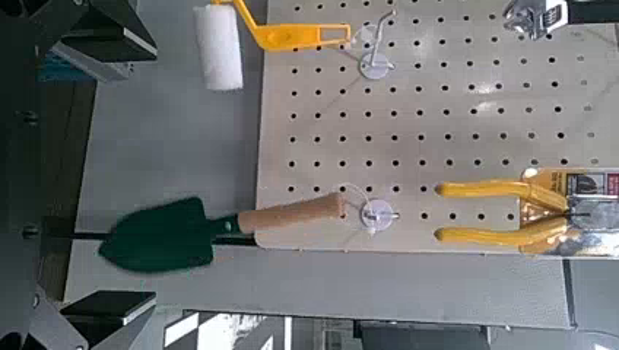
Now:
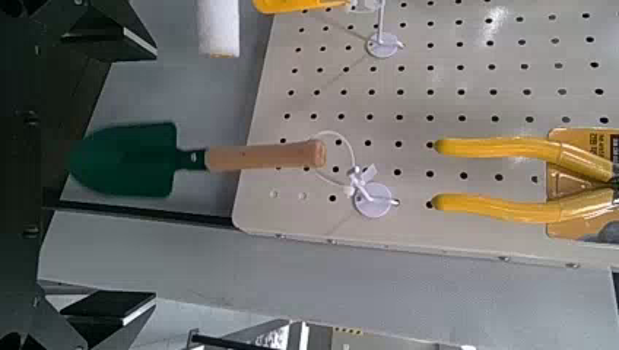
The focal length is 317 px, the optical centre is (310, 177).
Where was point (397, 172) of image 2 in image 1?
[396, 189]
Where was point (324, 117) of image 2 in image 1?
[327, 140]
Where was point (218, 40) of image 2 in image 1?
[224, 78]
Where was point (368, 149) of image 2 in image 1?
[369, 169]
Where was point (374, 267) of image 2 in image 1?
[380, 267]
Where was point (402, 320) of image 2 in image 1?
[405, 307]
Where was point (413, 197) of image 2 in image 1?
[411, 211]
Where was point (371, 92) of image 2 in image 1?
[368, 114]
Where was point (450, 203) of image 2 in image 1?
[448, 233]
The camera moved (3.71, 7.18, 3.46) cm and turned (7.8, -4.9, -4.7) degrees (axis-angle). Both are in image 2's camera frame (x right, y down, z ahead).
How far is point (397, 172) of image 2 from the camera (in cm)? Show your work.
Match in image 1: (396, 189)
Lens distortion: small
Corrected for the turn = (396, 189) rotated by (-7.8, 4.9, 4.7) degrees = (424, 242)
Disparity in y = 242 - 172 = 70 px
Pixels from centre = 242 - 177 = 65 px
Depth = (focal length * move down - pixels from centre * move ahead) / disparity = (317 * 7.18 - 65 * 3.46) / 70 = (2276.06 - 224.9) / 70 = 2051.16 / 70 = 29.3 cm
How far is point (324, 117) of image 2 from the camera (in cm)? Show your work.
Match in image 1: (327, 140)
Lens distortion: small
Corrected for the turn = (327, 140) rotated by (-7.8, 4.9, 4.7) degrees = (355, 186)
Disparity in y = 186 - 117 = 69 px
Pixels from centre = 186 - 177 = 9 px
Depth = (focal length * move down - pixels from centre * move ahead) / disparity = (317 * 7.18 - 9 * 3.46) / 69 = (2276.06 - 31.14) / 69 = 2244.92 / 69 = 32.5 cm
